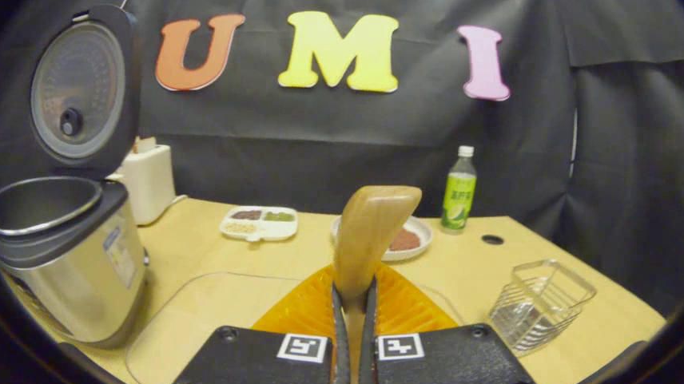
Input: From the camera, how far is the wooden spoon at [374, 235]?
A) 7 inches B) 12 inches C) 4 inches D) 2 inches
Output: C
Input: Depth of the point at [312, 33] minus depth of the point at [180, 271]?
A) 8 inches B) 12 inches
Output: B
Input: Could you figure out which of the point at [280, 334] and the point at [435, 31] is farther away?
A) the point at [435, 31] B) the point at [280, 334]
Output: A
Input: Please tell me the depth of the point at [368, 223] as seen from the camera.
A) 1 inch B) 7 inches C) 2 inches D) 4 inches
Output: D
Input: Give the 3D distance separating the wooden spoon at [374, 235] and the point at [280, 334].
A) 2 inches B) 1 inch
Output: A
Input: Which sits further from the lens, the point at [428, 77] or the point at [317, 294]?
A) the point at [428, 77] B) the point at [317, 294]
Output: A
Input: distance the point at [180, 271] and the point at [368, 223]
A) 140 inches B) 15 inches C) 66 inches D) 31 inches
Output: B
